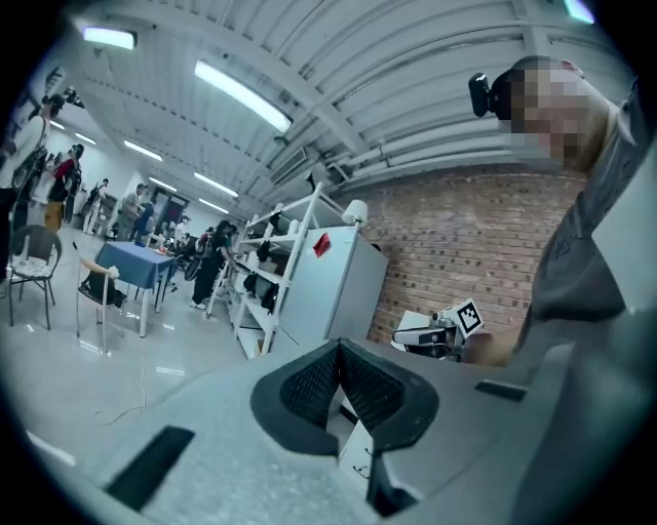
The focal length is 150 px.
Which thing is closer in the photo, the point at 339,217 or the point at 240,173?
the point at 339,217

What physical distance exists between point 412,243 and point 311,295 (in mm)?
959

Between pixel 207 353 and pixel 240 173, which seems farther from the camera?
pixel 240 173

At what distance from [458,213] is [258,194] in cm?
454.9

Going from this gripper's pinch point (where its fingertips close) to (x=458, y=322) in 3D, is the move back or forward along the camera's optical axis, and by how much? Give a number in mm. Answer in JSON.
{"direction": "forward", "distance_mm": 143}

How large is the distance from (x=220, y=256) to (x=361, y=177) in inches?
96.42

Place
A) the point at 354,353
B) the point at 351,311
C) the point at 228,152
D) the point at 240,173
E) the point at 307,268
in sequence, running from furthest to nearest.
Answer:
the point at 240,173
the point at 228,152
the point at 307,268
the point at 351,311
the point at 354,353

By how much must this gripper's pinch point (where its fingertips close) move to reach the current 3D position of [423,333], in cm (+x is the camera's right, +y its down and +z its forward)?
(17.1, 8.9, 16.3)

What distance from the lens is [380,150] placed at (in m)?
1.29

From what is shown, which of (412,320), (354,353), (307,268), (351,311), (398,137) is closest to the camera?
(354,353)

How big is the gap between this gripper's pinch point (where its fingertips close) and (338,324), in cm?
89.3

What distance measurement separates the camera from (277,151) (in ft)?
7.11

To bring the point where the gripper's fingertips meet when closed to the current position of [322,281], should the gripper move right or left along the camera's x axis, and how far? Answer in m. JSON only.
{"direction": "left", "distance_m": 0.083}

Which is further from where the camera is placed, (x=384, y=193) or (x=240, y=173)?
(x=240, y=173)

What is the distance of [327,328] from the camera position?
87.3cm

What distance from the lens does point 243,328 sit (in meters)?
1.88

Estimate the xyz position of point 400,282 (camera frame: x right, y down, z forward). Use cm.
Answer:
(55.8, 16.2, 124.5)

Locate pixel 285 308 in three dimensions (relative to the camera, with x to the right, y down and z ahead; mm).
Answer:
(-390, 361, 1188)

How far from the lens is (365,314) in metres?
1.16

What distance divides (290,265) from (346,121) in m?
1.70

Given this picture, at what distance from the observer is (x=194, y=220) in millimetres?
4056

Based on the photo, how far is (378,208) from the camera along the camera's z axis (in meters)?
1.66

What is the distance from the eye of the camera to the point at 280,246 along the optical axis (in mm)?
2048

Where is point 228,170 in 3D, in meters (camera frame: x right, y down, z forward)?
(-2.537, -2.222, 2.959)

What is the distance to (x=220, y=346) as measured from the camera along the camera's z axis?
1.46 metres

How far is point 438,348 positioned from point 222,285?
4017 mm

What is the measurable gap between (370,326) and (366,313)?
0.17m
